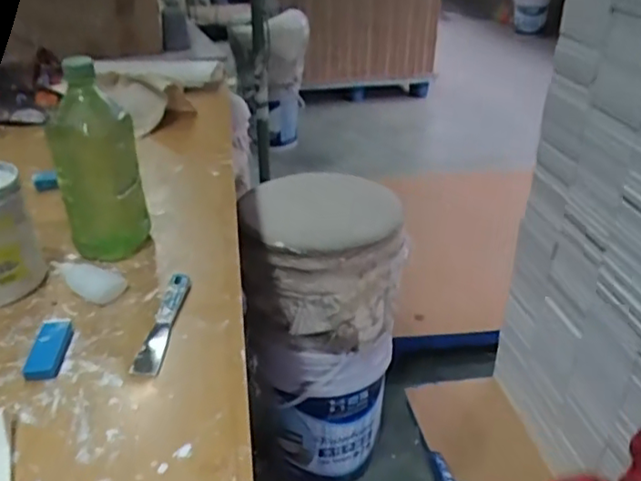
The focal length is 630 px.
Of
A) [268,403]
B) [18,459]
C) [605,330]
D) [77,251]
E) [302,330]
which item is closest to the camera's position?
[18,459]

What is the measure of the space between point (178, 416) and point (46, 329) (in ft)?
0.563

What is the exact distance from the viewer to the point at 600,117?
1004mm

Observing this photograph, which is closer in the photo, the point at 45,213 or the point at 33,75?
the point at 45,213

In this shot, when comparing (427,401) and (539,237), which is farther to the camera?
(427,401)

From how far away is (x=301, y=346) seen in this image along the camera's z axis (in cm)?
114.4

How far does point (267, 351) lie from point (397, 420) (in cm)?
47.6

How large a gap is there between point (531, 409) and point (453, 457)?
0.187 meters

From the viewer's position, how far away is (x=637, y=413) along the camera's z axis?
0.901 meters

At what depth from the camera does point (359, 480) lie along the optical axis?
1.340m

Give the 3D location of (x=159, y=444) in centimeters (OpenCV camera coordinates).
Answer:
(-12.1, 15.4, 47.2)

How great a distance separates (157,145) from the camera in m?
0.955

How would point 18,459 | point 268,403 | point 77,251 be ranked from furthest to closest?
point 268,403 > point 77,251 > point 18,459

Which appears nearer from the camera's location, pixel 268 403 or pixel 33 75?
pixel 33 75

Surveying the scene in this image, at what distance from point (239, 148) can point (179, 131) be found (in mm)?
533

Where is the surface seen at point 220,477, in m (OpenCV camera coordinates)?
(-0.071, 0.170, 0.447)

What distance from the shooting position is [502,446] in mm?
1325

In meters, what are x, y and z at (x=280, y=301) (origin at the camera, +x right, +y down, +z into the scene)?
(-0.070, 0.109, 1.112)

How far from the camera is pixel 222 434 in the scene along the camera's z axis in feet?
1.579

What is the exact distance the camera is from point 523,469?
1282mm

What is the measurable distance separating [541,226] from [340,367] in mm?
453

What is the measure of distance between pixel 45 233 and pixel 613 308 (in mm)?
825

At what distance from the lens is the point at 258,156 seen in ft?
6.209
